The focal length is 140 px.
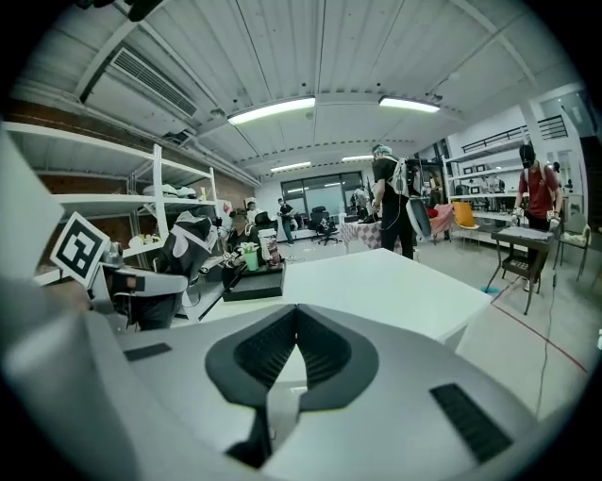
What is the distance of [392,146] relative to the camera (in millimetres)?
3392

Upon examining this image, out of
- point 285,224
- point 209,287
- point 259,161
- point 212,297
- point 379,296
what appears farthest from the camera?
point 285,224

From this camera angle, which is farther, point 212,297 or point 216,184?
point 216,184

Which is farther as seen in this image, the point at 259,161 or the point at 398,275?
the point at 259,161

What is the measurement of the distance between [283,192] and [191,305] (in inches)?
179.46

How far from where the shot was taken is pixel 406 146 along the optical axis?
132.04 inches

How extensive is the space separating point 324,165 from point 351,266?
16.570 feet

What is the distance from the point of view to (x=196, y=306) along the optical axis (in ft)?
4.20

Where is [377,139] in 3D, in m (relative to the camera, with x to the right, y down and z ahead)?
(2.199, -2.879, 3.239)

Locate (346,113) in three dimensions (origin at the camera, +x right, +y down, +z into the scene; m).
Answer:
(0.911, -2.503, 2.169)

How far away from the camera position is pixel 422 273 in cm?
41.3

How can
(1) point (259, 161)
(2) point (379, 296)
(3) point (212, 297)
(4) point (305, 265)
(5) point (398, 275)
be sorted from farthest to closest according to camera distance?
(1) point (259, 161) → (3) point (212, 297) → (4) point (305, 265) → (5) point (398, 275) → (2) point (379, 296)

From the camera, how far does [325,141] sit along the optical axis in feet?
11.03

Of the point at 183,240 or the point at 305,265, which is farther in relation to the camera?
the point at 305,265

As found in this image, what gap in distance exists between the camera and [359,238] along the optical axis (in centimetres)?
174.3

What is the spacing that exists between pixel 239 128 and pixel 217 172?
140.4cm

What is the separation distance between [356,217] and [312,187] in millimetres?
3162

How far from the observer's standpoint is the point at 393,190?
130.1 centimetres

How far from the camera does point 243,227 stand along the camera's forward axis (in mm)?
1655

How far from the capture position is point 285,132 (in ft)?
8.87

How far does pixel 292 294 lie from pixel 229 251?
4.767 feet

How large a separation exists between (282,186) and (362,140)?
10.003 ft

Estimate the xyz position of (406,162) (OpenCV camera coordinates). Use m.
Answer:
(1.060, -0.777, 1.129)
